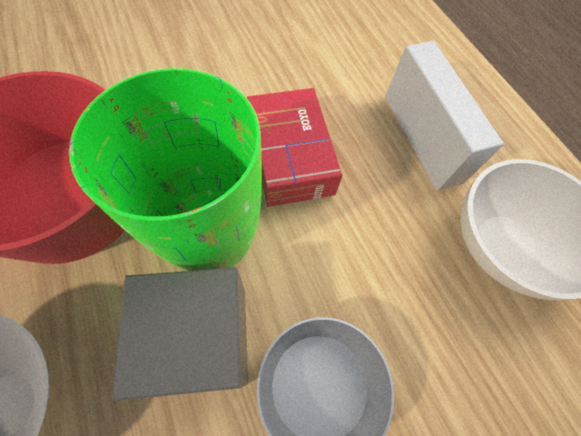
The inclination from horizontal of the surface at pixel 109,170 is 89 degrees.
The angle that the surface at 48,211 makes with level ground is 0 degrees.
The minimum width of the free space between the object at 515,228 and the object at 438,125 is 0.6 cm.
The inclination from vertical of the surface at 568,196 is 17 degrees.
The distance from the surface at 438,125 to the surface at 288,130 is 11.0 cm.
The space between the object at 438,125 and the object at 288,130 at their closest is 7.2 cm.
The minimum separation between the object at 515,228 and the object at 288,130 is 8.3 cm.
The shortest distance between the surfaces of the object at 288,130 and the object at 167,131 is 0.9 cm.
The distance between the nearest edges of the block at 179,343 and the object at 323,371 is 0.6 cm.
